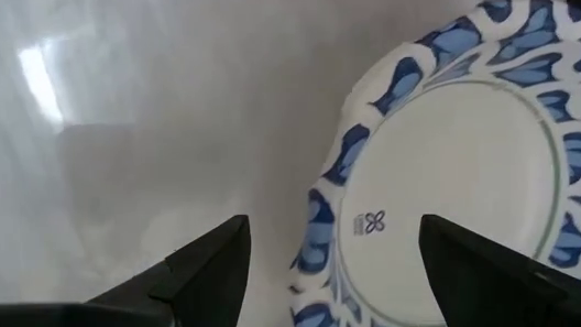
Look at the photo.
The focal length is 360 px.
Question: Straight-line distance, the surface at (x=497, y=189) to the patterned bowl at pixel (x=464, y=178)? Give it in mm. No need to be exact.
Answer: I'd say 24 millimetres.

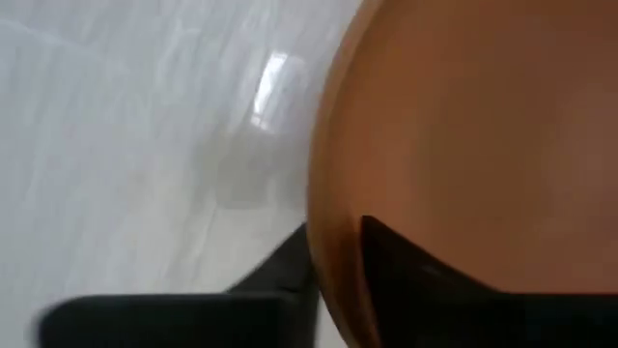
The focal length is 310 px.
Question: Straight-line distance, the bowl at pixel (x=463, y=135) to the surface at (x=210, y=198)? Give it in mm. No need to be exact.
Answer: I'd say 116 millimetres.

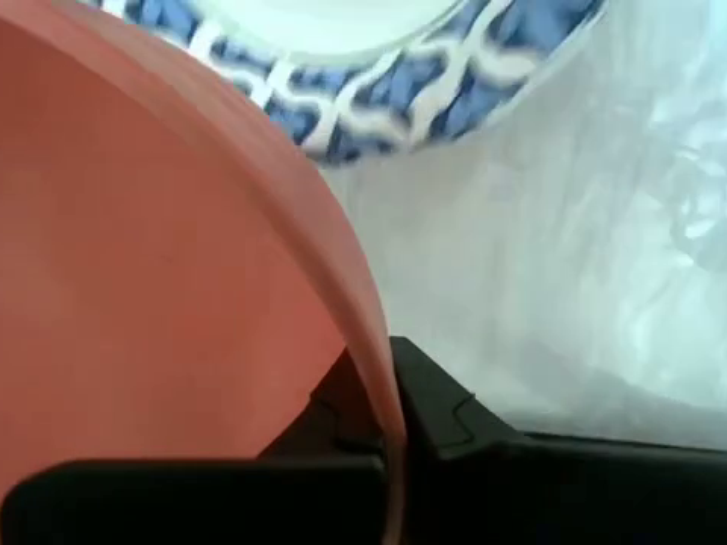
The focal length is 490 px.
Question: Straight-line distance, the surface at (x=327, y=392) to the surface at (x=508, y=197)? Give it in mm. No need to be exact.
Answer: I'd say 137 millimetres.

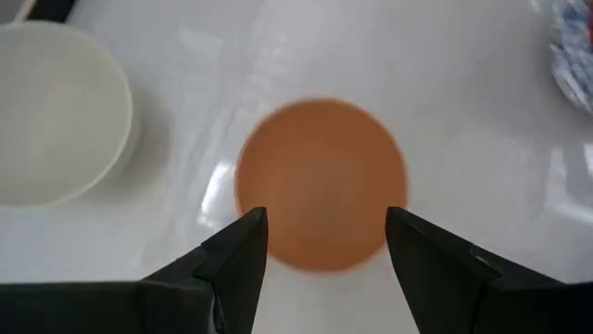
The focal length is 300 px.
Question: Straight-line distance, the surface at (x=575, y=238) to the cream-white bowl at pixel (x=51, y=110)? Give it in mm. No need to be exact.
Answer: I'd say 634 millimetres.

